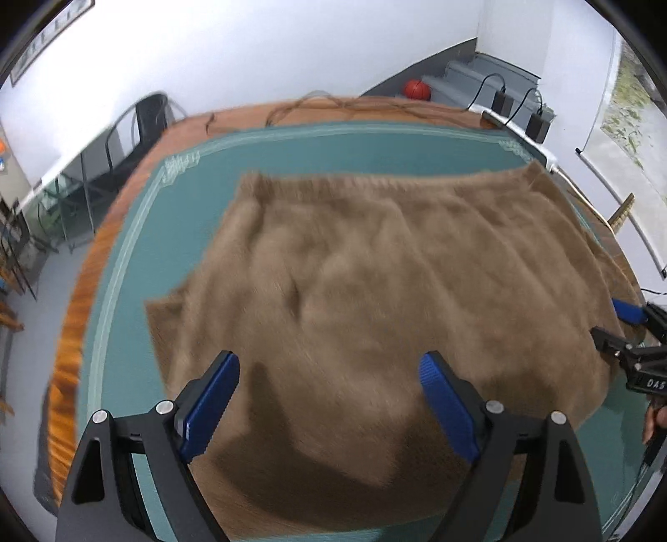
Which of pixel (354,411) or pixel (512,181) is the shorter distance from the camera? pixel (354,411)
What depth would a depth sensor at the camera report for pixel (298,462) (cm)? approx. 11.1cm
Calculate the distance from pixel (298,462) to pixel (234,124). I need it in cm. approx. 54.4cm
